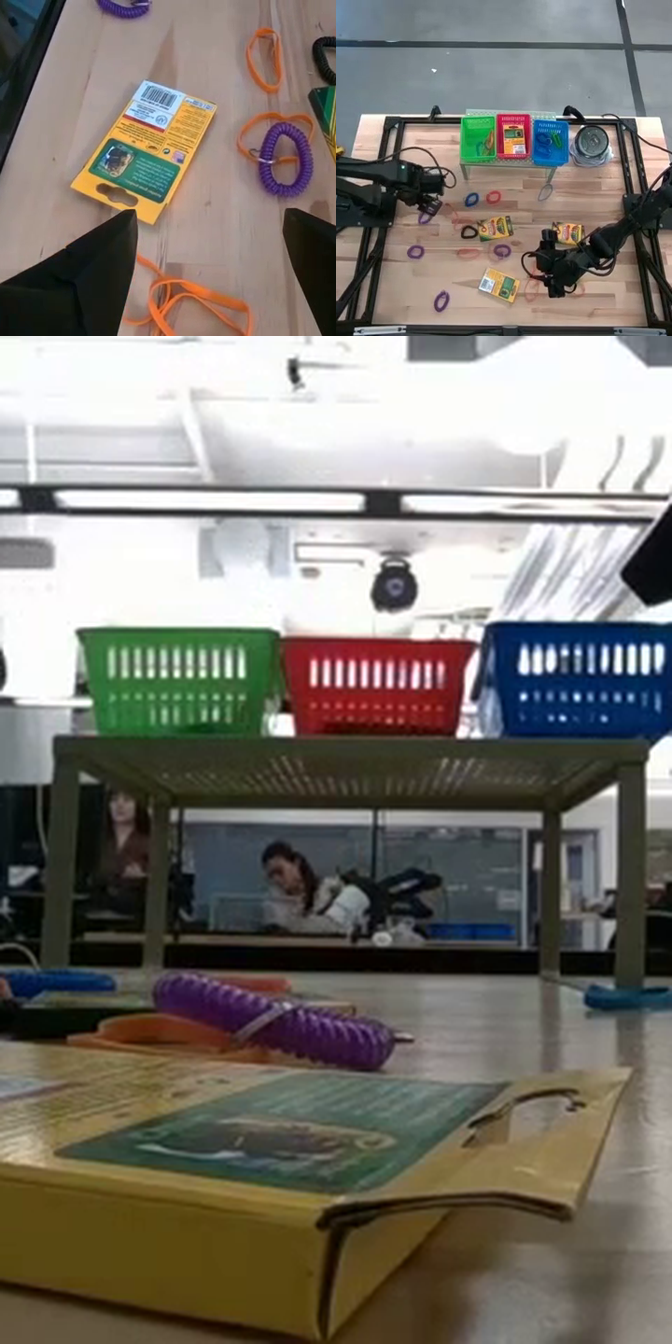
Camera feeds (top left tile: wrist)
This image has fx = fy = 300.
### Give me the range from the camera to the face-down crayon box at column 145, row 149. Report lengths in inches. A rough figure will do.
9

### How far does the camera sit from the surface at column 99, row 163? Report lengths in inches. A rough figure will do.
9

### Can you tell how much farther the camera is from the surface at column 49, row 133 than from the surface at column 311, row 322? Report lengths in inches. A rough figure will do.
3

